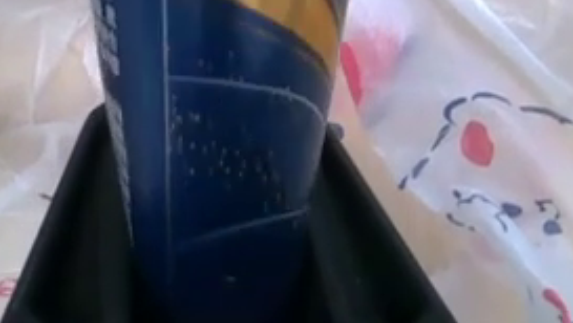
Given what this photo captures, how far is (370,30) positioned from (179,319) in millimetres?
141

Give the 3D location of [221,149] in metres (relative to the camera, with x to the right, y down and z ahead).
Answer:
(-0.008, -0.001, 0.079)

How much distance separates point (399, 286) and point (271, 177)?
0.02 metres

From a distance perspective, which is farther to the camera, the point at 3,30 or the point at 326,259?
the point at 3,30

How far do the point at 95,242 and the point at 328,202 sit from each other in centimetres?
3.5

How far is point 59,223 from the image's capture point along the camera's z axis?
0.09 metres

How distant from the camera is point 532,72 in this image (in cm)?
17.4

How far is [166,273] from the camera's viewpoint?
0.288 ft

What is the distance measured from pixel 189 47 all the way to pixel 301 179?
0.02m

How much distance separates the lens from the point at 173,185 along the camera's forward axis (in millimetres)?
81

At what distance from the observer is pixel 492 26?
0.606 ft

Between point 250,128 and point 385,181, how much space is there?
0.13 meters

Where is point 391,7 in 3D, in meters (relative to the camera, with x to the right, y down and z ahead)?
(0.029, -0.045, 0.207)

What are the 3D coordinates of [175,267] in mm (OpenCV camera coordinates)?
(-14, 14, 87)

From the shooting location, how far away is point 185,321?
0.09 meters

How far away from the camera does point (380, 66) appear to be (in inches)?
8.34

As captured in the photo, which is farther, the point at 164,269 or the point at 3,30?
the point at 3,30

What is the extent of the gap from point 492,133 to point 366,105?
1.78 inches

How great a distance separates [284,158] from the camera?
0.08 meters

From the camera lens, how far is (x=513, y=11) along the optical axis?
182 mm
